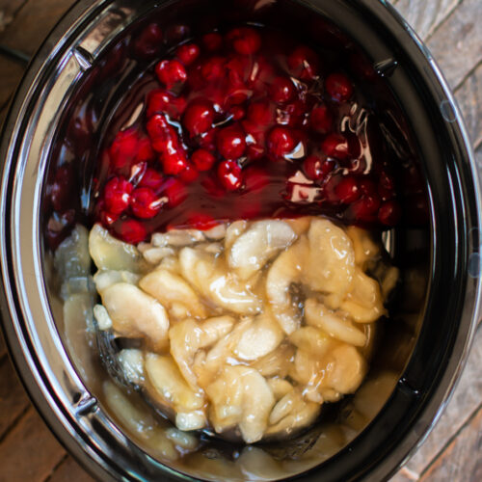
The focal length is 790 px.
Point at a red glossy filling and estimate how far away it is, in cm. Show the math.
Pixel: (245, 142)
Edge pixels: (103, 156), (369, 133)
Apparent span = √((369 − 103)² + (156 − 133)²) = 267 px
Real span ≈ 16.4 cm
Distance = focal length × real span ÷ apparent span = 790 × 16.4 ÷ 267 = 48.5 cm
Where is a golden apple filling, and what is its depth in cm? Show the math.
Pixel: (245, 318)
Edge pixels: (97, 321), (384, 312)
Apparent span = √((384 − 97)² + (321 − 312)²) = 287 px
Real span ≈ 17.3 cm
Distance = focal length × real span ÷ apparent span = 790 × 17.3 ÷ 287 = 47.6 cm
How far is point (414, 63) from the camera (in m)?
0.42
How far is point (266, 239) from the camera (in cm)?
48.7
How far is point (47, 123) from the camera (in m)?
0.43
